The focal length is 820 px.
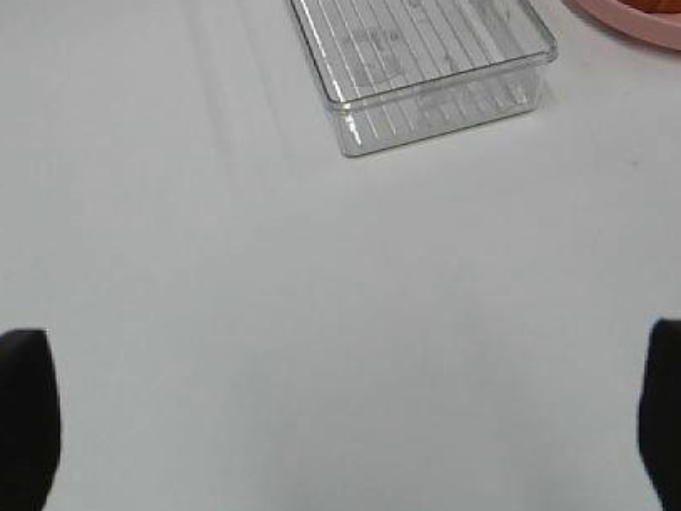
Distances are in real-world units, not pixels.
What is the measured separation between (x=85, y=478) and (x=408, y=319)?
16.1cm

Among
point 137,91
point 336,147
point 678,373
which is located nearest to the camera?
point 678,373

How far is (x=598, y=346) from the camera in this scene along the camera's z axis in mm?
394

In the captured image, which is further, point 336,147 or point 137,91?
point 137,91

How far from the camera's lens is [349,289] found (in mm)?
421

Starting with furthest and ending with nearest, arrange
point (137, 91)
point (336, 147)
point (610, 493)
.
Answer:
point (137, 91) → point (336, 147) → point (610, 493)

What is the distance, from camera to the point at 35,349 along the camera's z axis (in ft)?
0.375

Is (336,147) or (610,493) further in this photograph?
(336,147)

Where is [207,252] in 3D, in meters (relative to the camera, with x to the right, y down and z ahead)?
(-0.070, -0.002, 0.440)

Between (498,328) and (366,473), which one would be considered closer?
(366,473)

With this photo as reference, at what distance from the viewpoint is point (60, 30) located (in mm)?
556

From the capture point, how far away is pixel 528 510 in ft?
1.161

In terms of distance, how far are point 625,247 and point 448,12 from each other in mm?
210

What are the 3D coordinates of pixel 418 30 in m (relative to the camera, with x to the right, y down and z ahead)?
(0.051, -0.148, 0.532)

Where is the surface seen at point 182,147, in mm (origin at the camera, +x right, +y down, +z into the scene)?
(-94, -64, 486)

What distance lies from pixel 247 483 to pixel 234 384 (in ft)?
0.153

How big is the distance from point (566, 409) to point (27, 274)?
279mm

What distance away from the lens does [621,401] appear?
0.378 metres

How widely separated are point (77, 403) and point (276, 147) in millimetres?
177

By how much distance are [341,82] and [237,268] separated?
14.7 centimetres

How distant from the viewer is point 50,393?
0.121m

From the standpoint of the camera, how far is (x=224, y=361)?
1.322ft

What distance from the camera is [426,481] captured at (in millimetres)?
364
